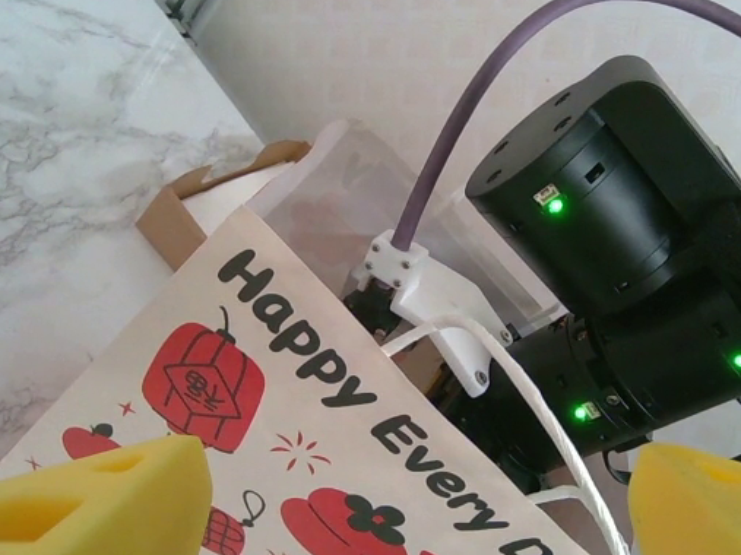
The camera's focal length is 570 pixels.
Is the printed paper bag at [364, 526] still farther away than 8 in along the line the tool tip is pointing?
no

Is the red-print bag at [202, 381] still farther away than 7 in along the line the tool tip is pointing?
no

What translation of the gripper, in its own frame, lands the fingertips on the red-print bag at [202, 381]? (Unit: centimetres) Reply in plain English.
The hand-frame displacement from the fingertips to the red-print bag at [202, 381] is 8.1 cm to the left, 5.9 cm down and 9.6 cm forward.

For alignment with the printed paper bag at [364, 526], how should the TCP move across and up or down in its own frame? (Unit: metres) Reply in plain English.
To center the printed paper bag at [364, 526] on the tool axis, the gripper moves 0.023 m to the left and 0.124 m down.

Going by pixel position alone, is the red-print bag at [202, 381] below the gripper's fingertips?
No.

